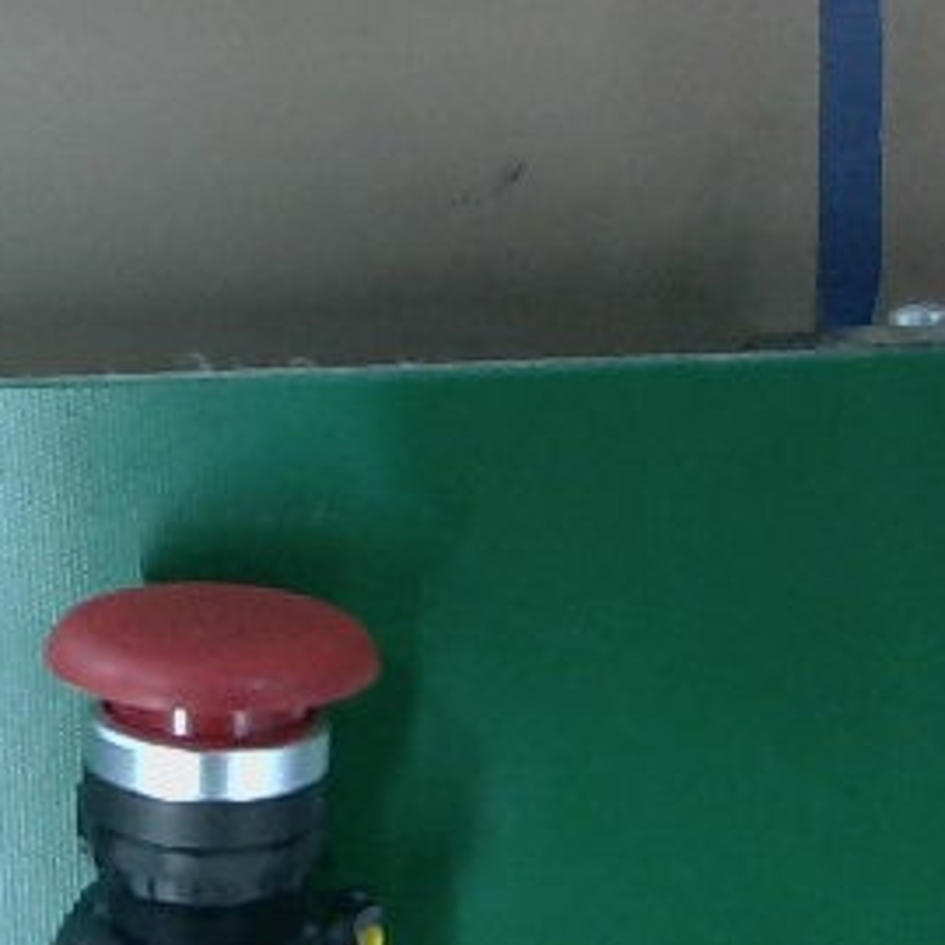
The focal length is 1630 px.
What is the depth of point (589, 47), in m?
0.267
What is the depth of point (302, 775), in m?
0.193
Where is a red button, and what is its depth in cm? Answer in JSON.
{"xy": [190, 663], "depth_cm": 19.0}
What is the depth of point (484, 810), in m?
0.209
